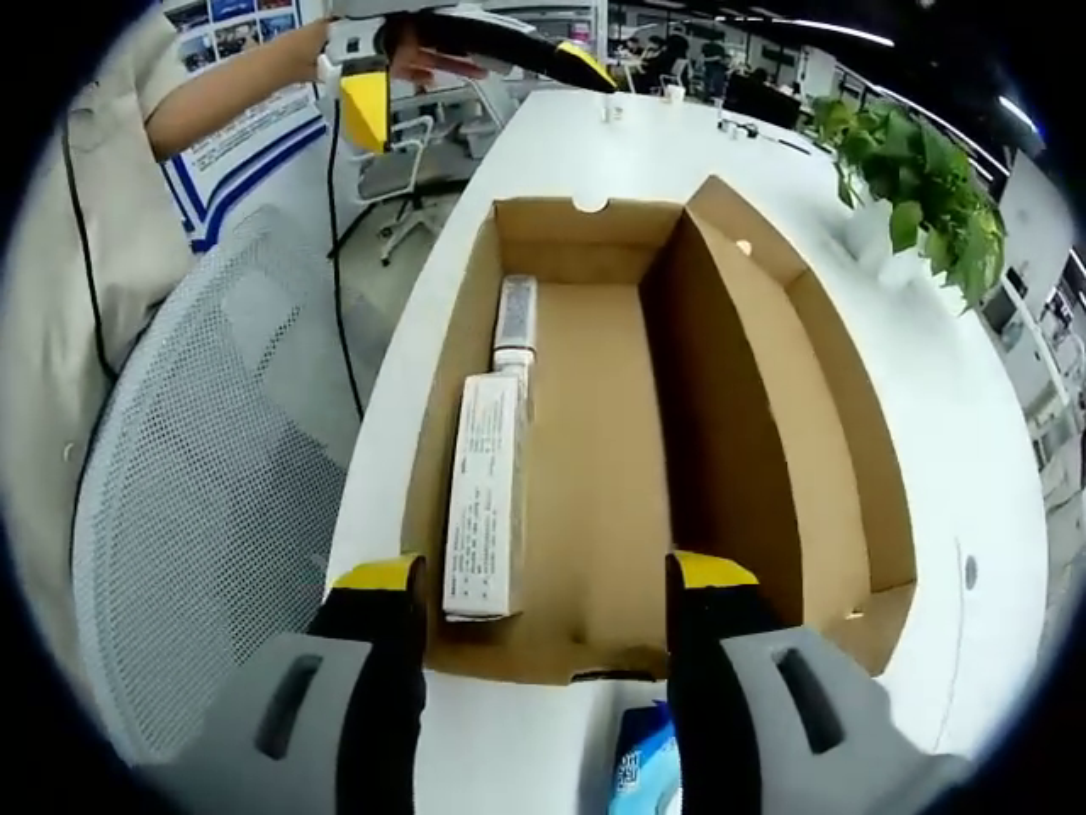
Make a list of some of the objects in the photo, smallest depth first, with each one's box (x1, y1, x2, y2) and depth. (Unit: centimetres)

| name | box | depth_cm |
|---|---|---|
| white rectangular box | [443, 374, 526, 621] | 14.1 |
| open cardboard box | [402, 178, 915, 684] | 21.3 |
| white rectangular box | [494, 275, 538, 353] | 25.9 |
| office chair | [348, 115, 467, 267] | 135.3 |

